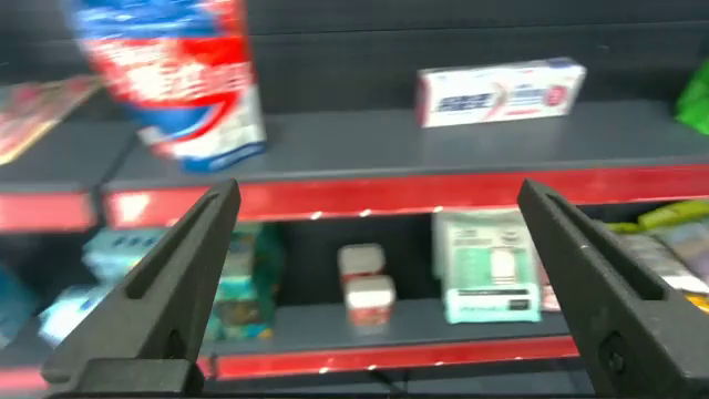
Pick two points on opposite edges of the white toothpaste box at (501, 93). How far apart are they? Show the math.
Actual size ≈ 6.6 cm
Edge pixels: (499, 66), (504, 120)
Apparent size = √((504 − 499)² + (120 − 66)²) = 54 px
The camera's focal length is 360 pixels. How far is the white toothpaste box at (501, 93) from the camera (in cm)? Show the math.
Distance = focal length × actual size / apparent size = 360 × 6.6 / 54 = 44.0 cm
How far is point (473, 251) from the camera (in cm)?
71.1
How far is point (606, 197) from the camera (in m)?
0.393
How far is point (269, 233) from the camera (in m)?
0.690
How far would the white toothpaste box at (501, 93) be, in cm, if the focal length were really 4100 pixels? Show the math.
Distance = focal length × actual size / apparent size = 4100 × 6.6 / 54 = 501.1 cm
